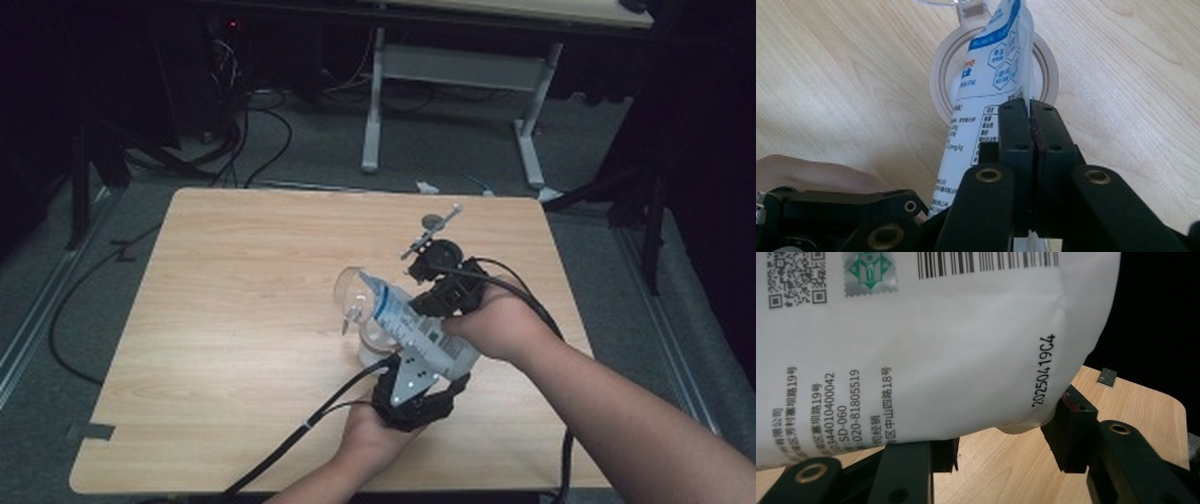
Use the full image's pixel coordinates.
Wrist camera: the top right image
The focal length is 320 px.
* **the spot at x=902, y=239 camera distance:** 58 mm
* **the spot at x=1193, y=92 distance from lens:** 279 mm
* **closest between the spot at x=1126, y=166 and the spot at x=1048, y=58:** The spot at x=1048, y=58
